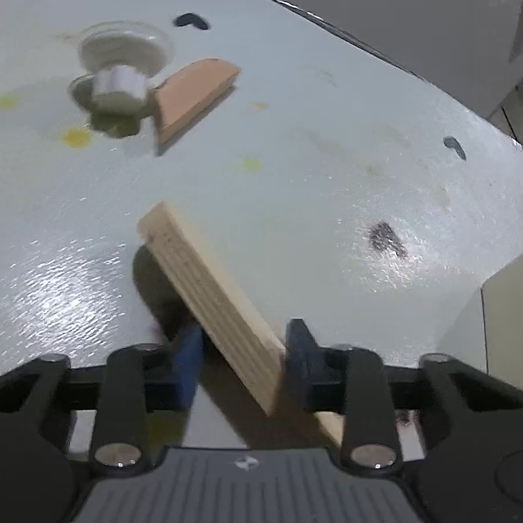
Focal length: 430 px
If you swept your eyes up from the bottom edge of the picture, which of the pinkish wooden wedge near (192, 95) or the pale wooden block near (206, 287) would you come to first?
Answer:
the pale wooden block
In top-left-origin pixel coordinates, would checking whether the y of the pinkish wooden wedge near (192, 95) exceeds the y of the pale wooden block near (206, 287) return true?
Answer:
no
